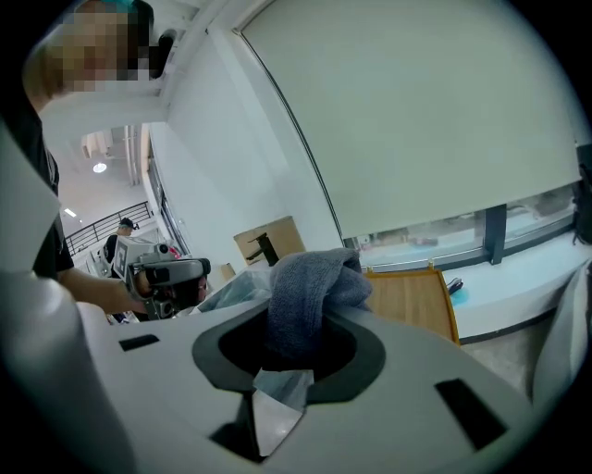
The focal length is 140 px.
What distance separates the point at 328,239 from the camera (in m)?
0.696

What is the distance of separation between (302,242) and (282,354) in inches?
23.23

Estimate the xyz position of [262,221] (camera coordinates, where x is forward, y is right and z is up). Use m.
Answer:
(0.787, -0.178, 0.059)

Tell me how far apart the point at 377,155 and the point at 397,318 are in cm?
64.0

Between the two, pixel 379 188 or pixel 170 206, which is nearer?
pixel 379 188

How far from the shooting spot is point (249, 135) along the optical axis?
611 mm

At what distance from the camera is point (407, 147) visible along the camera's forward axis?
445 millimetres

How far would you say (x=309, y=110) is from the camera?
0.592 metres

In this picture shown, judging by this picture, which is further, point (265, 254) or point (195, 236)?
point (195, 236)

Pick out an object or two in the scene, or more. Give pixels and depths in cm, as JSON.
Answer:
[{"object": "cloth", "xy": [310, 291], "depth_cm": 8.2}]

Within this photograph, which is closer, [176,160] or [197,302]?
[197,302]

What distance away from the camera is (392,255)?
0.898 m

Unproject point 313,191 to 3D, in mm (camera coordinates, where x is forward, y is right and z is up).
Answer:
(683, 99, 205)

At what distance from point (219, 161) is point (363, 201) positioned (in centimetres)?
91.2

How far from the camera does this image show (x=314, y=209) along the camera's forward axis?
0.649 meters

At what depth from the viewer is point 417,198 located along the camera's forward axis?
0.497 m

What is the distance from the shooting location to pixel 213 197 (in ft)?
3.287

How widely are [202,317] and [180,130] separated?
1750 mm
